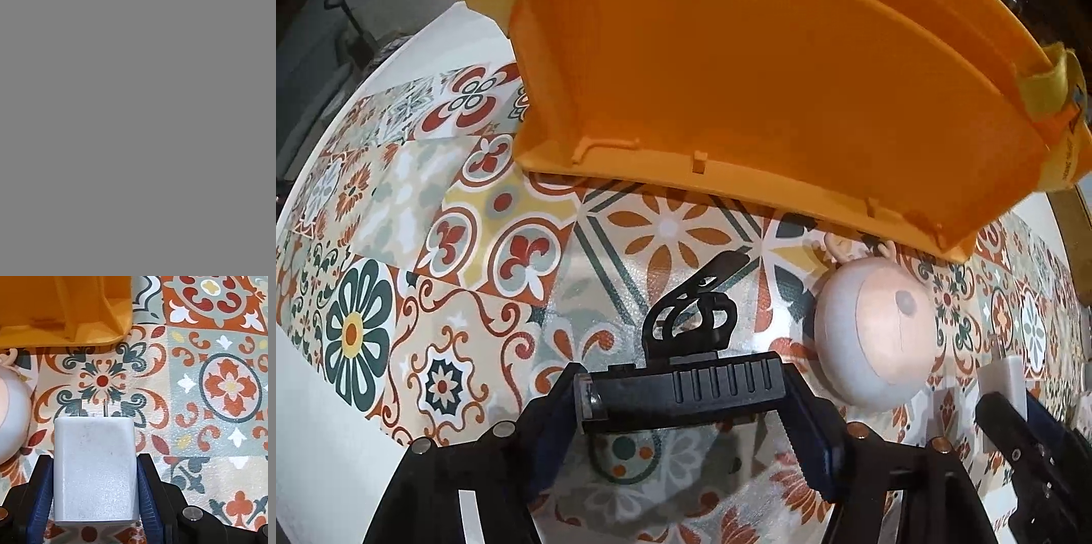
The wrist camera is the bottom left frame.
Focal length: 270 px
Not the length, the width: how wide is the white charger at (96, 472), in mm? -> Approximately 35 millimeters.
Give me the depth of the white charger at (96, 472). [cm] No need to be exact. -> Estimated at 11 centimeters.
